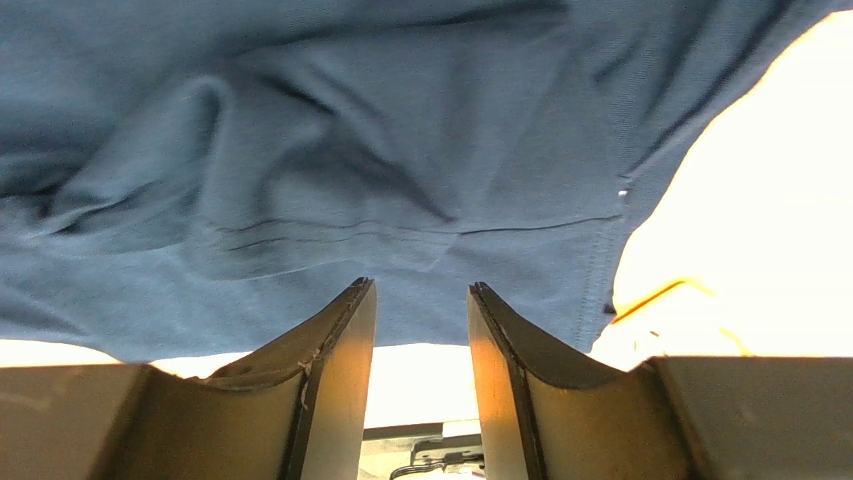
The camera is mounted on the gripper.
<question>To get my fingers lined up with the navy cloth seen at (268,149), which way and how far do I move sideways? In metres, please. Return JSON. Use signs: + is right.</question>
<answer>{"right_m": -0.042}</answer>
<question>Project the fingertip-to-navy cloth vector onto the approach axis: how long is it? In metres, please. Return JSON.</question>
<answer>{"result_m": 0.013}</answer>
